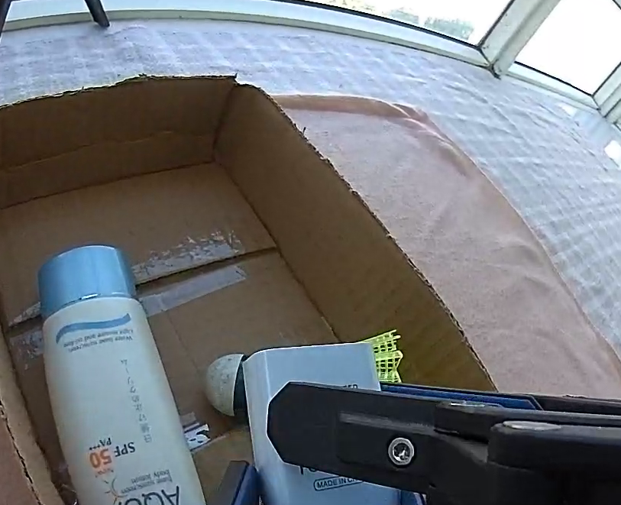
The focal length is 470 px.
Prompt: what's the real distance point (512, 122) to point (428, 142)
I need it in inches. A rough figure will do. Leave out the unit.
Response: 12

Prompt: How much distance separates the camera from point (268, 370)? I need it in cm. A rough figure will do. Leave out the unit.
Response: 11

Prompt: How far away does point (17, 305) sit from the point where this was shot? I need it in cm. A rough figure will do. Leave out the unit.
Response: 19

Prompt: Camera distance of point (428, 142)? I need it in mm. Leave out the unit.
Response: 453

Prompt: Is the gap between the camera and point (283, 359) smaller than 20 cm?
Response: Yes

